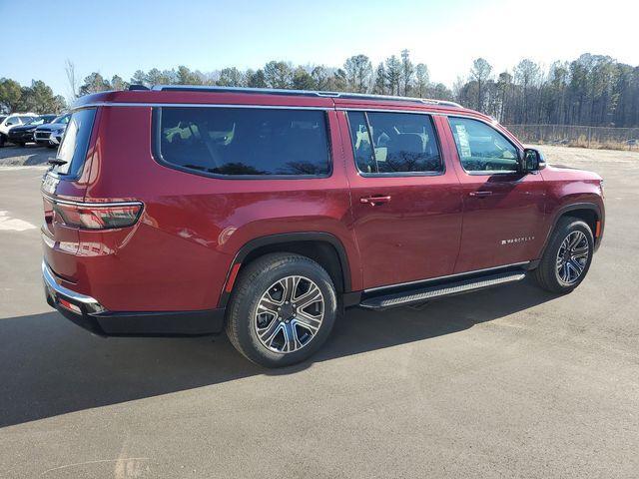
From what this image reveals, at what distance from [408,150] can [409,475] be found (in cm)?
258

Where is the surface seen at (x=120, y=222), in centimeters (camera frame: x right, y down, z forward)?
(-120, -11, 292)

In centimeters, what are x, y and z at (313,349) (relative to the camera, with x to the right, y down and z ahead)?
(-5, 85, 376)

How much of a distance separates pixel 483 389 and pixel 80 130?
323 cm

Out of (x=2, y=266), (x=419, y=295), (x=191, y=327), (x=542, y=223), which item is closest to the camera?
(x=191, y=327)

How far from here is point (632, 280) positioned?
576 centimetres

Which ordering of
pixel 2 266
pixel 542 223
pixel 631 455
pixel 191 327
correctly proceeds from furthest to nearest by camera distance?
pixel 2 266, pixel 542 223, pixel 191 327, pixel 631 455

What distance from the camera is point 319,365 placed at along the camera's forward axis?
3705 millimetres

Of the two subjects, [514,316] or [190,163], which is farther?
[514,316]

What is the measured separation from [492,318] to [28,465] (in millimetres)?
3837

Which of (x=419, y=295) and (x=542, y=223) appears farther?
(x=542, y=223)

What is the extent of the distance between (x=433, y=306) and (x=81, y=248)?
132 inches

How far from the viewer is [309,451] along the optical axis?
269 centimetres

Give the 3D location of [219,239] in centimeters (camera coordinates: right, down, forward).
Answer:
(-66, 0, 318)

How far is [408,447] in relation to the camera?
8.96 feet

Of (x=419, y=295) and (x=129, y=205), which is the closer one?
(x=129, y=205)

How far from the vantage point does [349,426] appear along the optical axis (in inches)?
115

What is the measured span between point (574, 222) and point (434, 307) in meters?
1.80

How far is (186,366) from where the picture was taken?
3.66 m

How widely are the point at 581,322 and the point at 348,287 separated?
92.7 inches

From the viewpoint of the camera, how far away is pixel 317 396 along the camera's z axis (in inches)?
128

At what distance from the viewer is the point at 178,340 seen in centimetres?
414

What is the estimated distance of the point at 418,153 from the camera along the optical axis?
418cm
